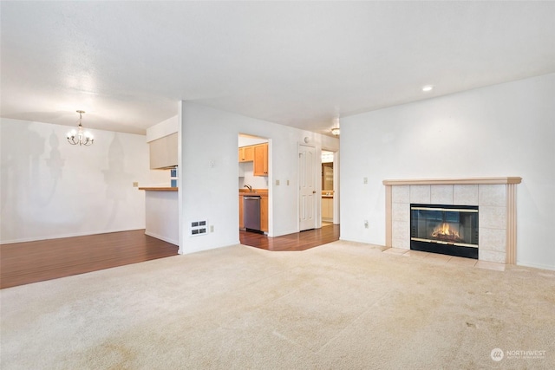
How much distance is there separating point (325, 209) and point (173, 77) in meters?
6.07

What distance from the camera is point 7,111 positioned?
4.70m

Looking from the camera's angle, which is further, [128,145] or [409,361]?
[128,145]

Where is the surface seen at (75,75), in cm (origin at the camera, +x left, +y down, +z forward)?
(245, -133, 321)

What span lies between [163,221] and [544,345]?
17.9ft

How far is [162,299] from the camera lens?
250cm

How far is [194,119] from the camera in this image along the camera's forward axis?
4359 mm

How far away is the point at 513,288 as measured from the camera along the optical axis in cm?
265

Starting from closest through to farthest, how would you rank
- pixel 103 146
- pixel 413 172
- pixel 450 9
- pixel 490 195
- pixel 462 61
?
pixel 450 9 → pixel 462 61 → pixel 490 195 → pixel 413 172 → pixel 103 146

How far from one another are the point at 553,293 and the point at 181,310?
348 cm

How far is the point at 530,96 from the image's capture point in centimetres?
335

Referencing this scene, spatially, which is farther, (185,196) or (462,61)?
(185,196)

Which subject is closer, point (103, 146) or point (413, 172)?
point (413, 172)

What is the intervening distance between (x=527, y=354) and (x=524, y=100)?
319 centimetres

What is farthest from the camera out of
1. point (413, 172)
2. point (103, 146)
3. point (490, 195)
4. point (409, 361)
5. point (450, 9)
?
point (103, 146)

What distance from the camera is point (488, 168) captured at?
12.0 ft

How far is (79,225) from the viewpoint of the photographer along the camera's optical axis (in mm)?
5961

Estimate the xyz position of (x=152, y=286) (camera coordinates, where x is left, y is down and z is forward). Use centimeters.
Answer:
(134, 109, 284)

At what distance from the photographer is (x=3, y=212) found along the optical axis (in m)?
5.14

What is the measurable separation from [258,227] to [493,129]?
4.53m

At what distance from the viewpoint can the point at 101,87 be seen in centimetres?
362

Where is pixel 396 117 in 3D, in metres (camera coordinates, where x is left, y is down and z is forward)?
(-2.01, -1.14, 4.46)

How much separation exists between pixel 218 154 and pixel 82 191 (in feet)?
12.1
